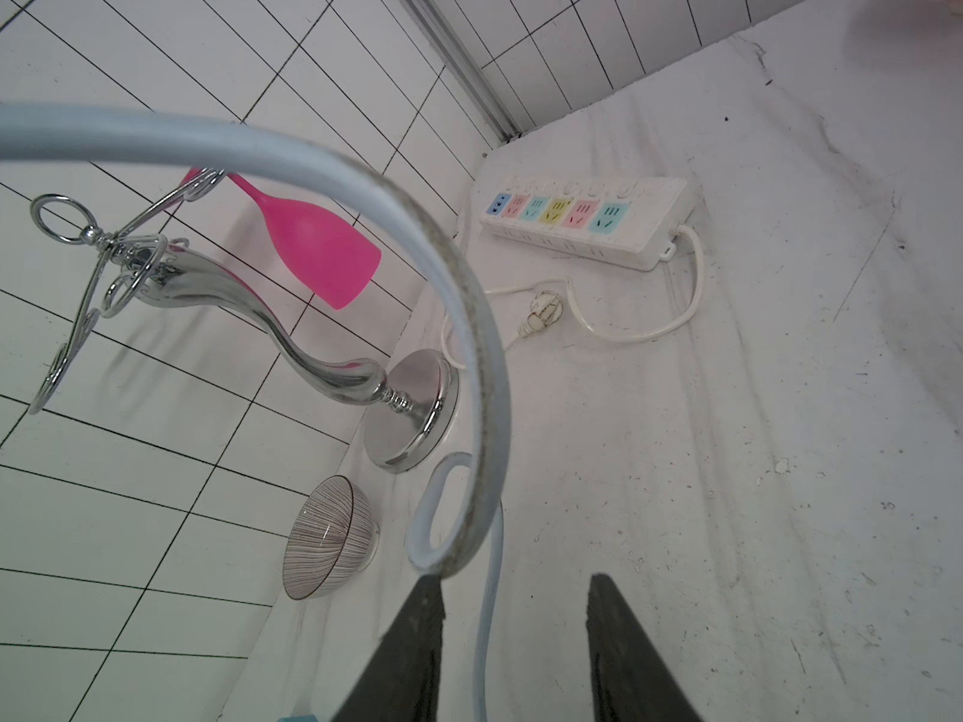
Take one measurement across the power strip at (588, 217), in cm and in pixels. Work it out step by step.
Real span ≈ 8.5 cm
Edge pixels: (588, 177), (588, 257)
Span in pixels = 257 - 177 = 80 px
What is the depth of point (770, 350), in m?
0.272
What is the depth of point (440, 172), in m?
0.661
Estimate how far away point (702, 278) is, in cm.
31.9
